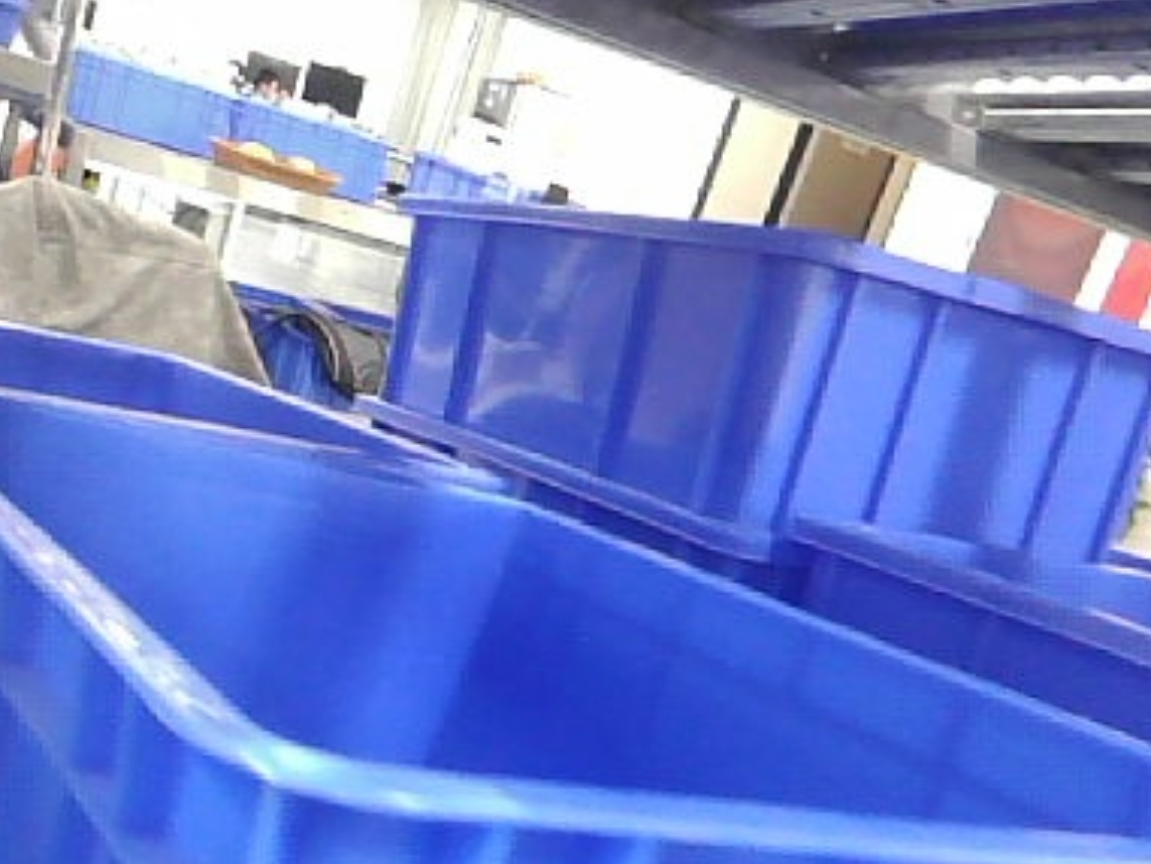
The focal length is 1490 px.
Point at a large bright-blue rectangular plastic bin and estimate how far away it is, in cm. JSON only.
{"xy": [720, 382], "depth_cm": 83.2}
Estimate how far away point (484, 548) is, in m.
0.683
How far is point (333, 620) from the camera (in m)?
0.682
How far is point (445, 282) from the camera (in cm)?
110.1
